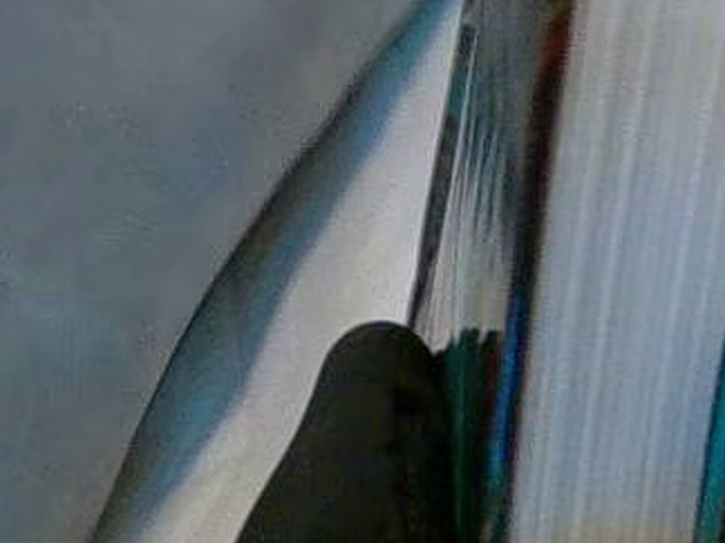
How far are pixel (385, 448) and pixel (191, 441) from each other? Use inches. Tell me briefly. Best guess: 9.8 inches.
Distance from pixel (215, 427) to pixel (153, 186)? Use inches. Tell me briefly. My estimate is 3.3 inches.
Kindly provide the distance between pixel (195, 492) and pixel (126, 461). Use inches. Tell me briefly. It's about 1.3 inches.
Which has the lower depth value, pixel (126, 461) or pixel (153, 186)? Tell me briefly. I'd say pixel (153, 186).
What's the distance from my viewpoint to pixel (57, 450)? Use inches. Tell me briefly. 10.7 inches, roughly.
